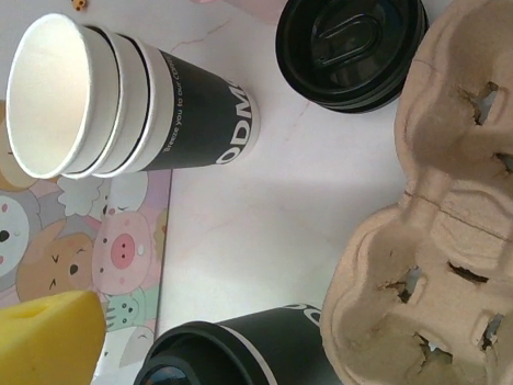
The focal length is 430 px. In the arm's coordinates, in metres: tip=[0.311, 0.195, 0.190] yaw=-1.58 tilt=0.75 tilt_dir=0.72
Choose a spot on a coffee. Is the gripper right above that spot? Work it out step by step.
Coffee: at (230, 374)
Where the gripper would land: (452, 252)
Offset right in the image ≈ -0.085 m
Offset up in the image ≈ -0.056 m
Image right, in the arm's axes = (cos(yaw), sin(yaw)) = (cos(-1.58), sin(-1.58)) = (-0.009, -1.000)
Image up, in the arm's axes = (-sin(yaw), cos(yaw)) = (1.000, -0.009)
Move = offset right × image right + offset up × image up = -0.085 × (-0.009, -1.000) + (-0.056) × (1.000, -0.009) = (-0.055, 0.086) m
Goal = tip + move = (0.311, 0.195) + (-0.055, 0.086) = (0.256, 0.281) m
Length of the move = √((-0.055)² + 0.086²) = 0.102 m
Lined up (within 0.02 m)? 0.102 ≥ 0.02, so no
